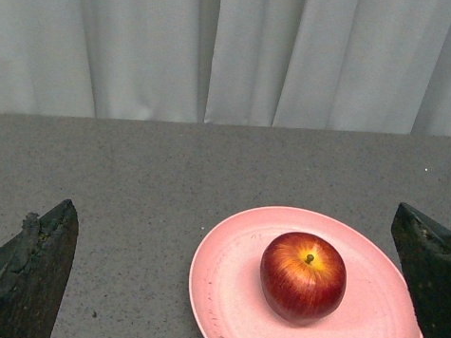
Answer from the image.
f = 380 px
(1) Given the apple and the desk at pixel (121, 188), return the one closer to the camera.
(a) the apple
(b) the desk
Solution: (a) the apple
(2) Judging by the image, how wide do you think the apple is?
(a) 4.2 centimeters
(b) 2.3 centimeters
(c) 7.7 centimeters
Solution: (c) 7.7 centimeters
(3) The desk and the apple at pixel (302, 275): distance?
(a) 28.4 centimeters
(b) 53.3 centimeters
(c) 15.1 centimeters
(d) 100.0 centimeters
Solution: (a) 28.4 centimeters
